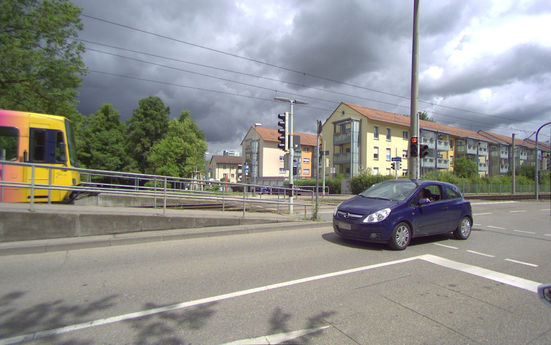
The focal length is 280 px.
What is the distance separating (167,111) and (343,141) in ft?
134

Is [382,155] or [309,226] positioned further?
[382,155]

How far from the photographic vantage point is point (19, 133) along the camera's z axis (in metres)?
9.62

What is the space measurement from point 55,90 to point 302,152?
55.9 m

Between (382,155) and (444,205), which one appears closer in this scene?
(444,205)

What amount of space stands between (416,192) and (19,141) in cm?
1291

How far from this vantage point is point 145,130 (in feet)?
187

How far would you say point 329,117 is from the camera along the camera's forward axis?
42073 mm

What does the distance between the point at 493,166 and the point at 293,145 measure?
58.8 metres

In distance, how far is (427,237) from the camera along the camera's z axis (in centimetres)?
710

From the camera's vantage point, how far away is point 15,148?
9563 millimetres

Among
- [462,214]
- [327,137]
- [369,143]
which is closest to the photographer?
[462,214]

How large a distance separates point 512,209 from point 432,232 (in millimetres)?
10849

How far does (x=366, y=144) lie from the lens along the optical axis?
1433 inches

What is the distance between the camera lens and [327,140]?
139 ft

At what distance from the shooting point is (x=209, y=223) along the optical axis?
7.28m

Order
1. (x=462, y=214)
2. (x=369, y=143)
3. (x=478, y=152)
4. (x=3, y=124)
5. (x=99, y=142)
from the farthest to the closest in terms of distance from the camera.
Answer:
(x=99, y=142) > (x=478, y=152) > (x=369, y=143) > (x=3, y=124) > (x=462, y=214)

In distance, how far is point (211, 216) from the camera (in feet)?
24.3

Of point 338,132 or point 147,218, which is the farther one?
point 338,132

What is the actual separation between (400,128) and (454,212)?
119ft

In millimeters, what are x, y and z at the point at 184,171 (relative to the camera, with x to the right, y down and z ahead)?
(-16550, -542, 50187)

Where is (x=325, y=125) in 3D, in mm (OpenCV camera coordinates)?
(7285, -7185, 42733)

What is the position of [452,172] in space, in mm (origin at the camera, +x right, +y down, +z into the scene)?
(23499, -239, 37983)
